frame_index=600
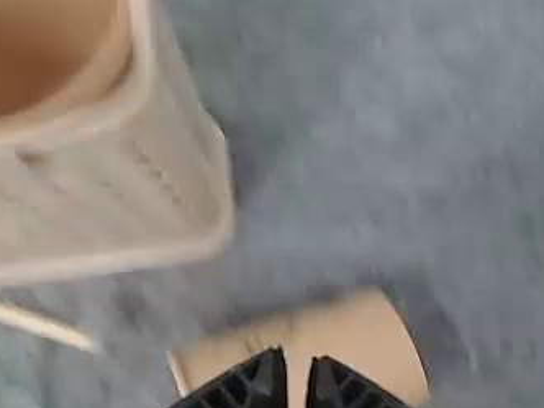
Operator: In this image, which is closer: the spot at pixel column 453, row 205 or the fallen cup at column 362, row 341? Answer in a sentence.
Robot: The fallen cup at column 362, row 341 is nearer the lens.
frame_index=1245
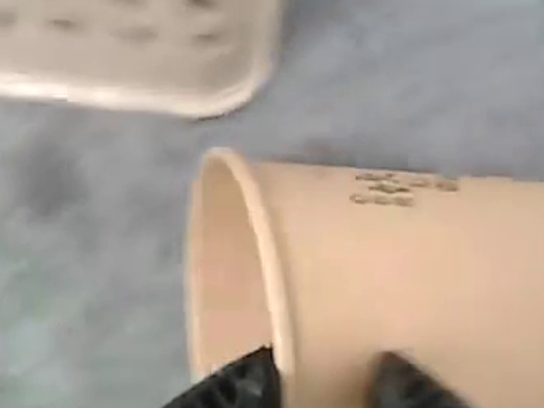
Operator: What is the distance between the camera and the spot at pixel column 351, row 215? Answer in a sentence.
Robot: The depth is 0.142 meters.
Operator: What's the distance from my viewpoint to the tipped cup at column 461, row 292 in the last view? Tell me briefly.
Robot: Estimated at 0.140 meters.
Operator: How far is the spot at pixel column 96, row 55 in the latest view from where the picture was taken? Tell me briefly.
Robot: 0.183 meters, roughly.
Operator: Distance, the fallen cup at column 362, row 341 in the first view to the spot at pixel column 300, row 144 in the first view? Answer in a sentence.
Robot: I get 0.123 meters.
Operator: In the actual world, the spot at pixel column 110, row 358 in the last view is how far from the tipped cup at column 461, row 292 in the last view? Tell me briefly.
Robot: Looks like 0.096 meters.
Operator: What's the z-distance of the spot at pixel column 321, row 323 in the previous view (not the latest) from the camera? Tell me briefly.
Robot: Estimated at 0.279 meters.
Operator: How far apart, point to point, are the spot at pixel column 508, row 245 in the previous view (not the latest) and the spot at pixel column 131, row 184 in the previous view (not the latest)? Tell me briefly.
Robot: Approximately 0.173 meters.
